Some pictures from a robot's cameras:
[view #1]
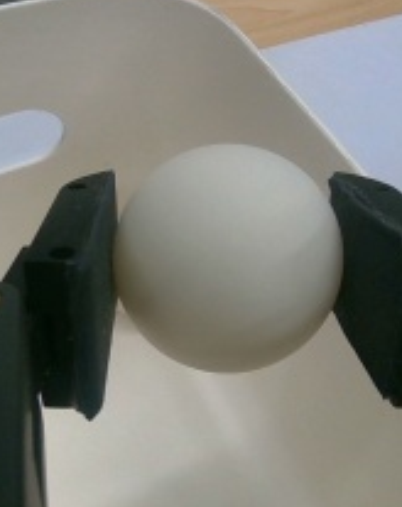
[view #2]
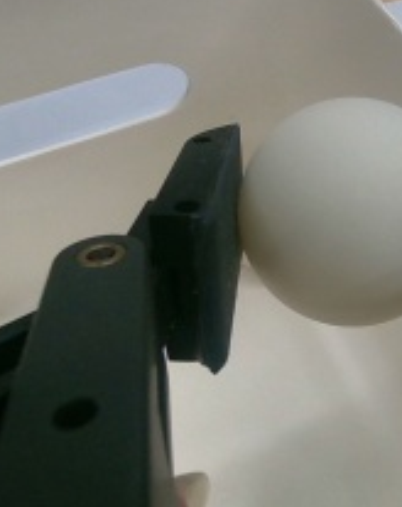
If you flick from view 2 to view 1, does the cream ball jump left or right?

left

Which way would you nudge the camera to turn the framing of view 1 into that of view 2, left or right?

left

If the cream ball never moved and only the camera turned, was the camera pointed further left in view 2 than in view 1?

yes

